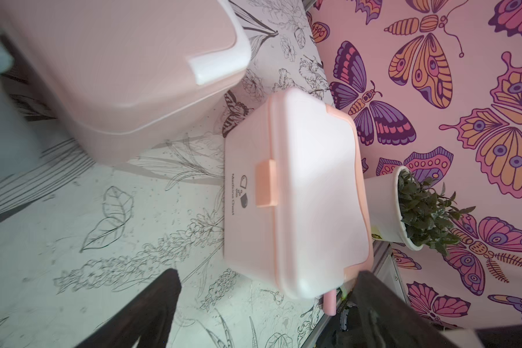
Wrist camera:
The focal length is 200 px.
left or right the white kit at [315, 196]:
right
tool tip to the white kit at [315, 196] along axis (millimeters):
115
